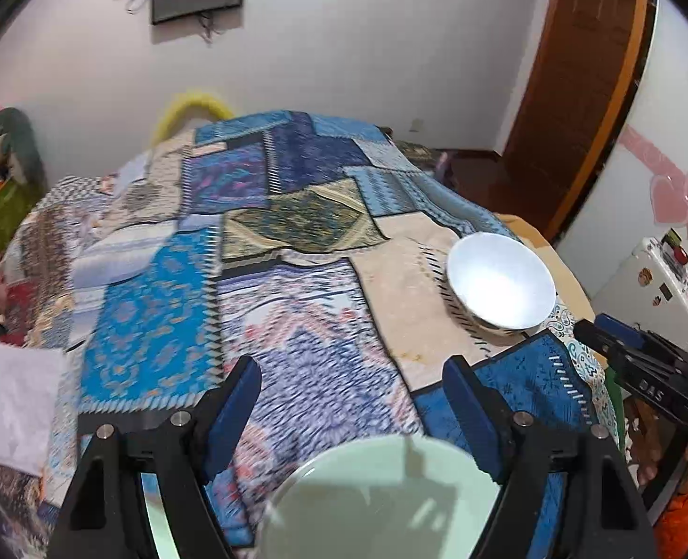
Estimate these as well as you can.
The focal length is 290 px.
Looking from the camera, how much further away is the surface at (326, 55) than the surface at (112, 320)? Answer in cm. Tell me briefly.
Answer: Just about 81.9 centimetres.
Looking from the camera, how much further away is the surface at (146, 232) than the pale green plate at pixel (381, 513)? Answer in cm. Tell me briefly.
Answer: Just about 26.0 centimetres.
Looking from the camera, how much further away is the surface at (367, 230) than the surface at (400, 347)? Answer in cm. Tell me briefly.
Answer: Just about 16.5 centimetres.
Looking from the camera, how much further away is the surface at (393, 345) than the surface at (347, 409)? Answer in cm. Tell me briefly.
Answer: Just about 5.8 centimetres.
